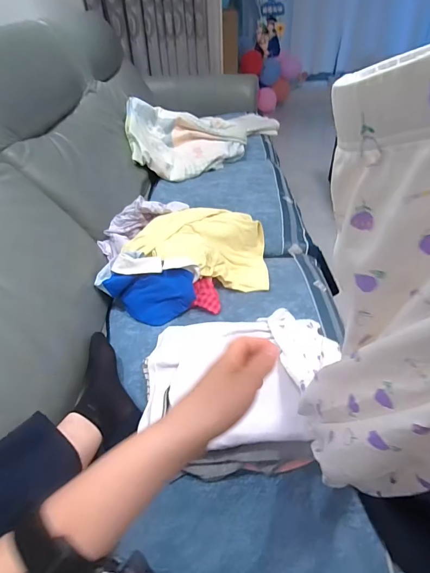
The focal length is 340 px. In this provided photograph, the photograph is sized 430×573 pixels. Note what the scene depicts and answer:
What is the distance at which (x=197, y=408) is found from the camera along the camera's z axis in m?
0.253

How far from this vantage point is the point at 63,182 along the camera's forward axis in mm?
910

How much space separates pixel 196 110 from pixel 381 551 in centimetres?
235.2

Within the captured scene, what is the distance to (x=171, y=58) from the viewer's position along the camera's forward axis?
79.98 inches

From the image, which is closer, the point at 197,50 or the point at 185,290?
the point at 185,290

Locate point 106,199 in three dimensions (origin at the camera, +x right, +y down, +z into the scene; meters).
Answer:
(-0.330, -0.263, 1.025)

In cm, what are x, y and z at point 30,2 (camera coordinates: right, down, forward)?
(-74.3, -114.4, 136.2)

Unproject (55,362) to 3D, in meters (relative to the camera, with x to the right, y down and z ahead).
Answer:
(-0.275, 0.131, 0.580)

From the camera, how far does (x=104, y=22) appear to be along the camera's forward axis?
1807mm

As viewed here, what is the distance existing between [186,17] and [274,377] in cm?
218.8

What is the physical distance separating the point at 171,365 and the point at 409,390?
0.447 metres

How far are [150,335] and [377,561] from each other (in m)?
0.529

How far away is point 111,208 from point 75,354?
0.550 m

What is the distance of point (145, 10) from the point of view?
1.876 metres

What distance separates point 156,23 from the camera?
6.289 feet

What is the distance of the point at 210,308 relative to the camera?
0.773 m

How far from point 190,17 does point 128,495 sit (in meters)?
2.389

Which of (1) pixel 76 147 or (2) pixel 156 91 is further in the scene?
(2) pixel 156 91

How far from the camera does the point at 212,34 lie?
2.060 metres

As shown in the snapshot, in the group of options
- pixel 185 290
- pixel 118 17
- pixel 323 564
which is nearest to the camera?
pixel 323 564

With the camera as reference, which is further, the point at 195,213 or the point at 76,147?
the point at 76,147

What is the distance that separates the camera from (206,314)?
775 millimetres

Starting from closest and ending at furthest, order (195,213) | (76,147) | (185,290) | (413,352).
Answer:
1. (413,352)
2. (185,290)
3. (195,213)
4. (76,147)
